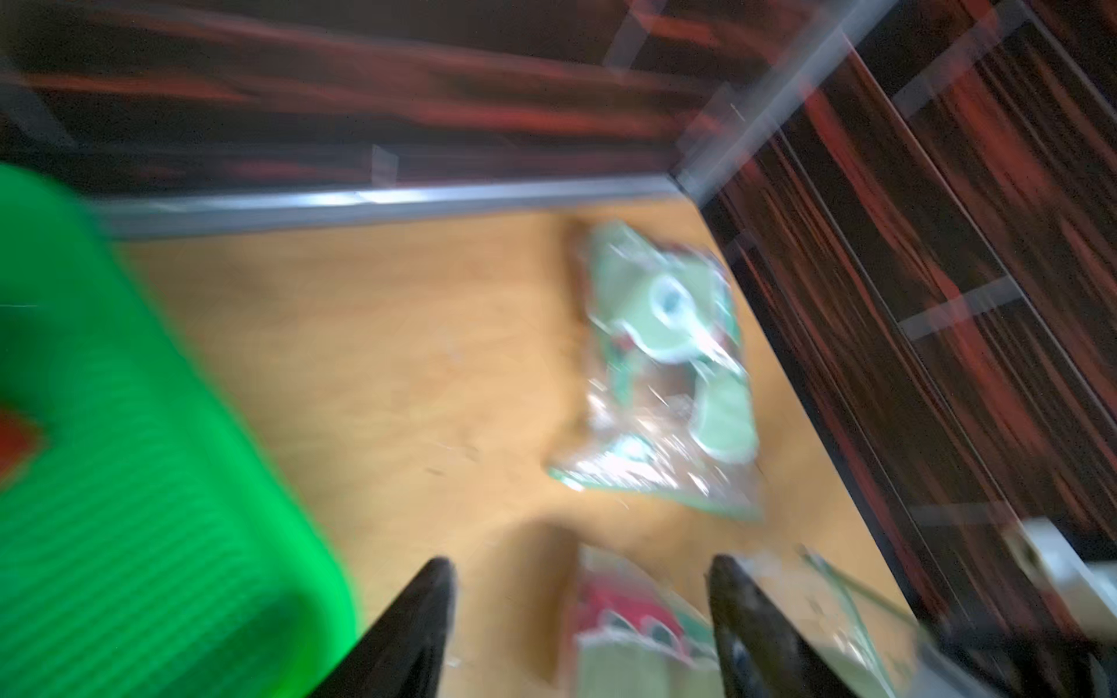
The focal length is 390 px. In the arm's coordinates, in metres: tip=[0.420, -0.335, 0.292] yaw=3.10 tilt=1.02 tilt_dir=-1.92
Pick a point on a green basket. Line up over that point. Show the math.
Green basket: at (172, 583)
Spot straight below the gripper: (423, 571)
Gap right in the picture ≈ -0.154 m
Gap up in the picture ≈ -0.005 m
Picture right, in the arm's axes = (cos(yaw), sin(yaw)) = (cos(3.10), sin(3.10)) = (-0.999, 0.042)
Picture up, in the arm's axes = (-sin(yaw), cos(yaw)) = (-0.042, -0.999)
Move = gap right · picture right + gap up · picture up = -0.154 · (-0.999, 0.042) + (-0.005) · (-0.042, -0.999) = (0.154, -0.001) m
Target = tip + move = (0.420, -0.335) + (0.154, -0.001) = (0.574, -0.336) m
Length of the move = √(0.154² + (-0.001)²) = 0.154 m
Lined up to begin with (within 0.02 m)? 0.154 ≥ 0.02, so no
